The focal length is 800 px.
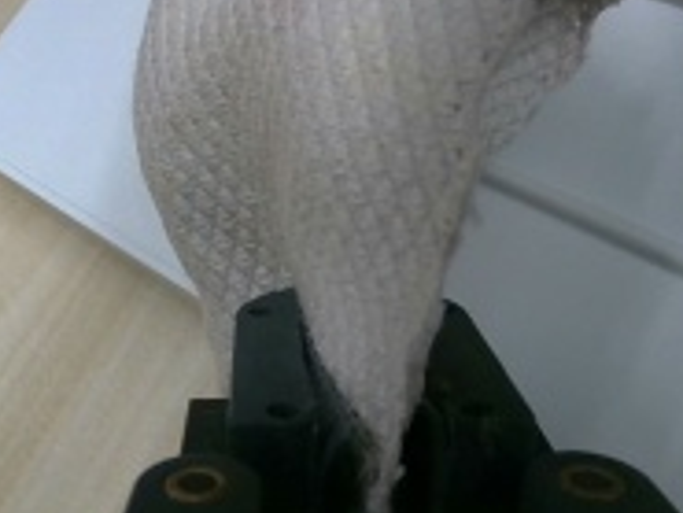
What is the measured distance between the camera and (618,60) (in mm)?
126

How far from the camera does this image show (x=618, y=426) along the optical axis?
105mm

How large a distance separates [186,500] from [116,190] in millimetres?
83

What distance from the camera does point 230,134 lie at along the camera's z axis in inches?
4.15

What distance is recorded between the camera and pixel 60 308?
148mm

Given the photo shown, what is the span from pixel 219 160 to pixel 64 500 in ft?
0.22

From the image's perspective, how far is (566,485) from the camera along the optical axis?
0.227ft

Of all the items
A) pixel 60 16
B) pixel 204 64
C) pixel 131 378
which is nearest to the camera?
pixel 204 64

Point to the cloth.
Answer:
(348, 97)

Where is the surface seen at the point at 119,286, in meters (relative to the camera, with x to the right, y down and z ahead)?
(-0.041, 0.006, 0.147)

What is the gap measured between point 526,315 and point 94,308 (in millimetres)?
79

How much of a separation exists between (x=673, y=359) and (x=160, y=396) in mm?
80

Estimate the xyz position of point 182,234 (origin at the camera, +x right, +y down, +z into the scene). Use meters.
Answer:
(-0.023, -0.003, 0.113)

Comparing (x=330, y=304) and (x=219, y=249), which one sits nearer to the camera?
(x=330, y=304)

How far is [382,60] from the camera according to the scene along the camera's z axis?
9.1 cm

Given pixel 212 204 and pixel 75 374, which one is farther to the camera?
pixel 75 374

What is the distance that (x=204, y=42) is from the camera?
0.348ft

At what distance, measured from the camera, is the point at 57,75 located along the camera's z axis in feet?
0.50
